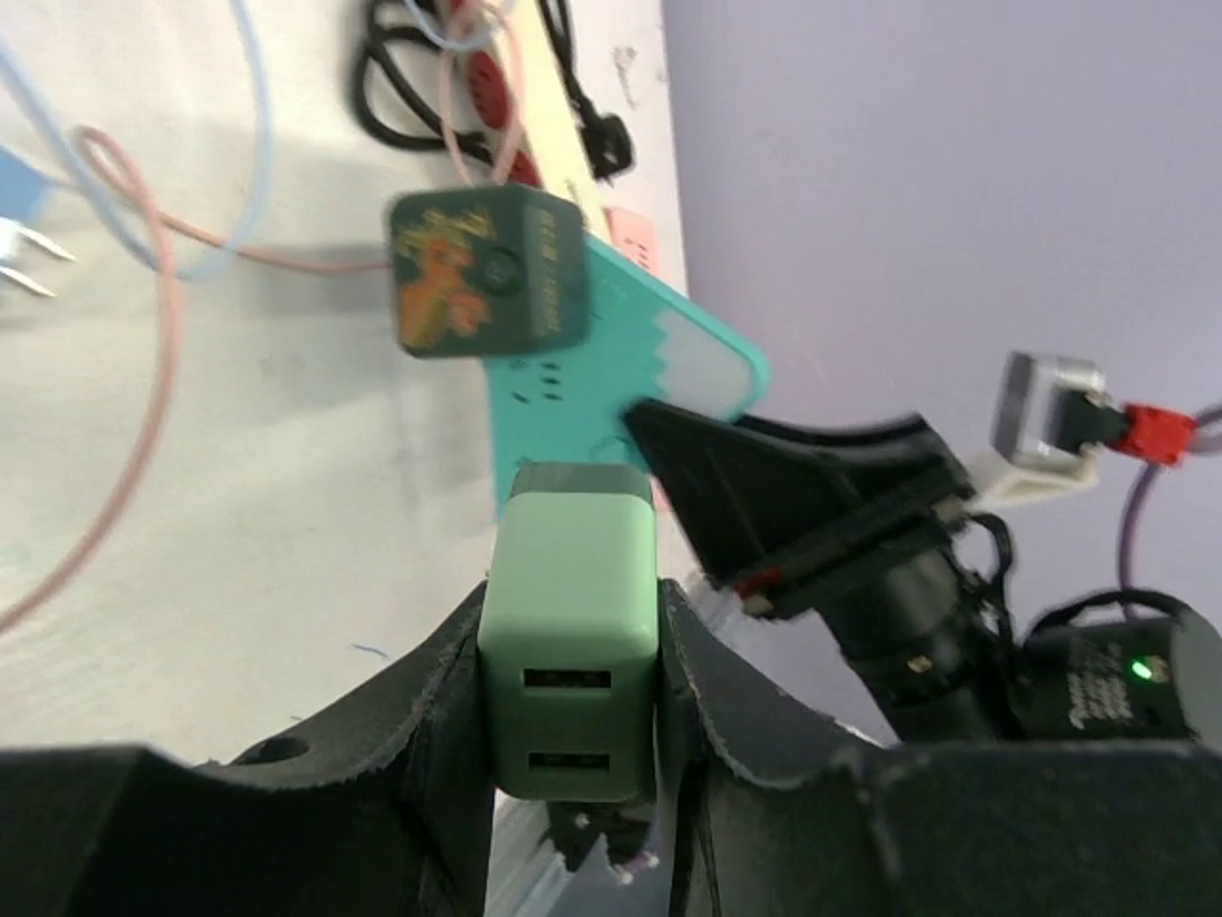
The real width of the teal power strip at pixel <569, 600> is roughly 2.5 centimeters.
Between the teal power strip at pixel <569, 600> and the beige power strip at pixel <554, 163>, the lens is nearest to the teal power strip.
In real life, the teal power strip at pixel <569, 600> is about 5.5 centimeters long.
